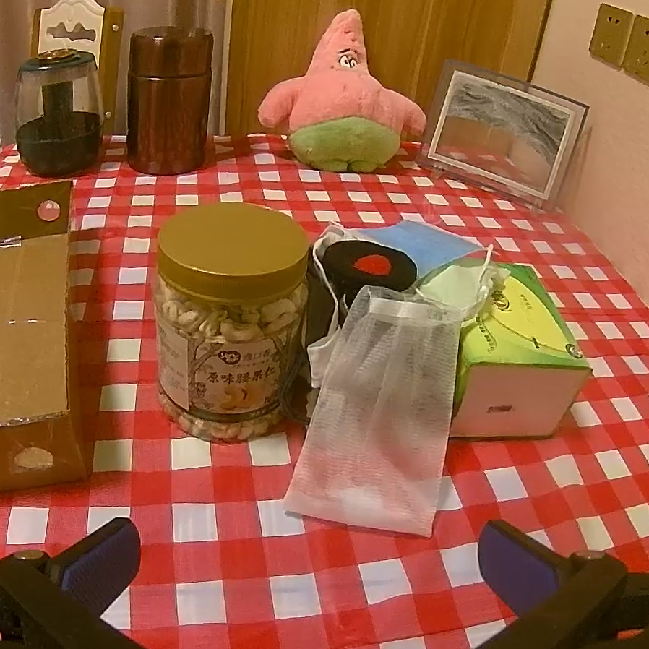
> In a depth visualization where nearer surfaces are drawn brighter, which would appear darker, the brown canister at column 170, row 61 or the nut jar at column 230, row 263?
The brown canister.
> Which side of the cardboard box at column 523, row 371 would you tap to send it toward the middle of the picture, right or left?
Right.
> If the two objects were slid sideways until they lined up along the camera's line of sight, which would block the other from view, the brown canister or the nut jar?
The nut jar.
